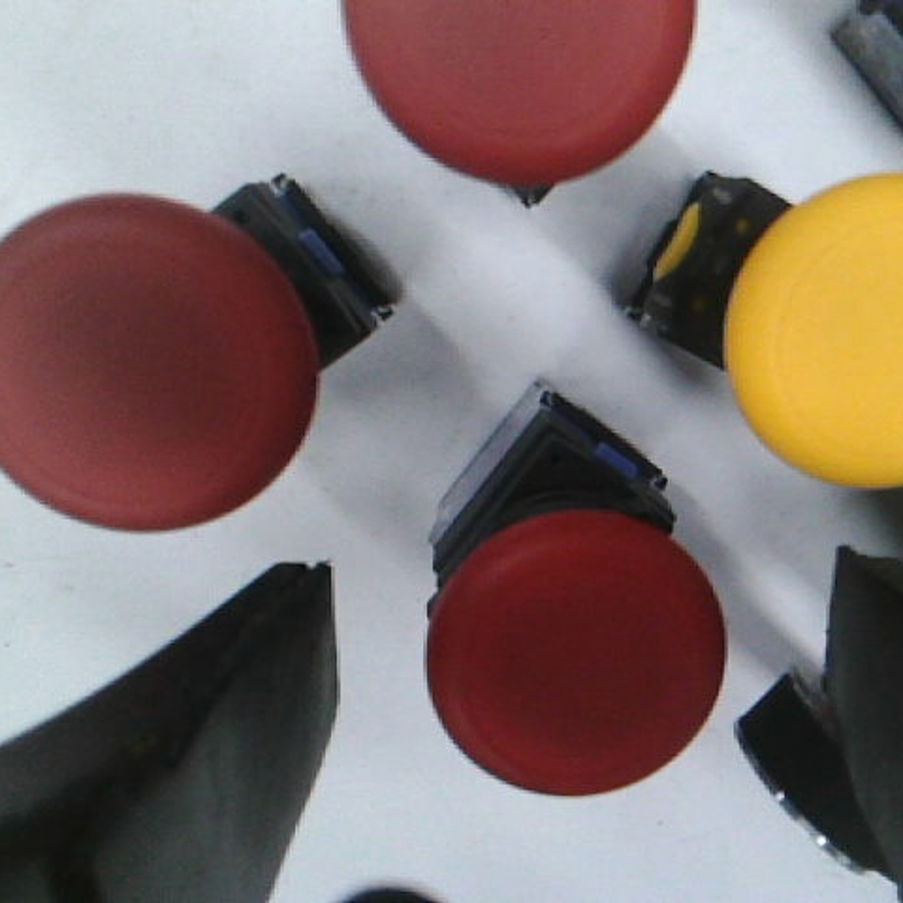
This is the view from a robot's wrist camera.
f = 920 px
Question: Find the depth of the red button seen at (x=574, y=644). (in millimetres)
Answer: 115

Question: How wide is the red button seen at (x=574, y=644) where the fingers would close on it? (in millimetres)
Answer: 38

Question: In three-dimensional space, how far apart are the yellow button seen at (x=885, y=315) and the red button seen at (x=574, y=644)? (in millimetres)
Answer: 55

